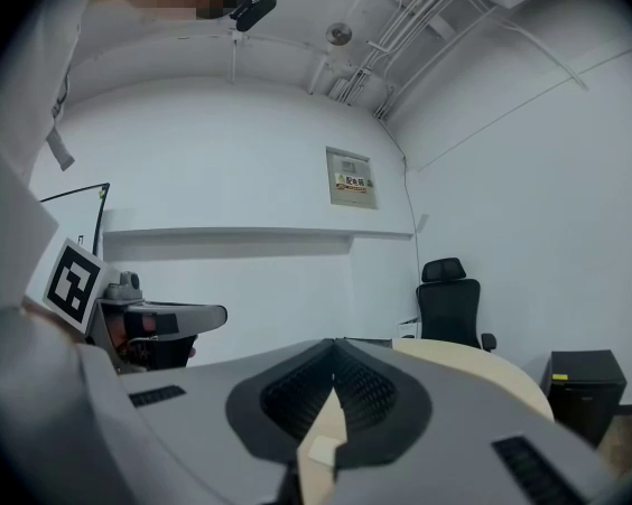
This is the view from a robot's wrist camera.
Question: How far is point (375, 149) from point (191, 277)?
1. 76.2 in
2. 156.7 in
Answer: 1.

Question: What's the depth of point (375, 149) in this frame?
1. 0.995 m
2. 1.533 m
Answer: 2.

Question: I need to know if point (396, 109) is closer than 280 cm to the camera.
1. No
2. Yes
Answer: 2.

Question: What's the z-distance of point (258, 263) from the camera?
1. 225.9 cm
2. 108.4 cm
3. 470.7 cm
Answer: 2.

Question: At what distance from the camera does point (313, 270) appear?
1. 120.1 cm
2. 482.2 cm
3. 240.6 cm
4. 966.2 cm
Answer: 1.

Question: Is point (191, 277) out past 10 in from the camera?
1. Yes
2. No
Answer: 1.

